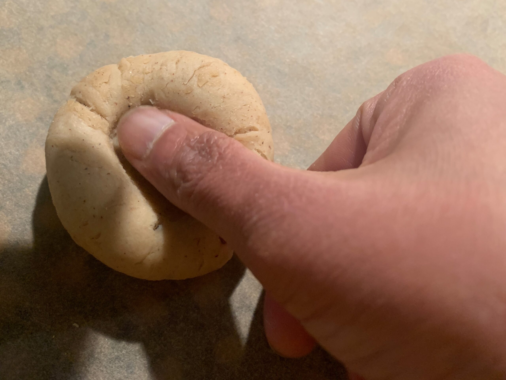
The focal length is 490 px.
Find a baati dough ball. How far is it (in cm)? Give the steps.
Pixel: (118, 186)
Edge pixels: (102, 261), (191, 52)
Apparent span = √((191 - 102)² + (261 - 52)²) = 227 px
Actual span ≈ 6.8 cm
Distance from the camera = focal length × actual span / apparent span = 490 × 6.8 / 227 = 14.7 cm
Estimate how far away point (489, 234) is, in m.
0.099
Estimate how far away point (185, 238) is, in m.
0.150
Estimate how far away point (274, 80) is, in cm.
20.1
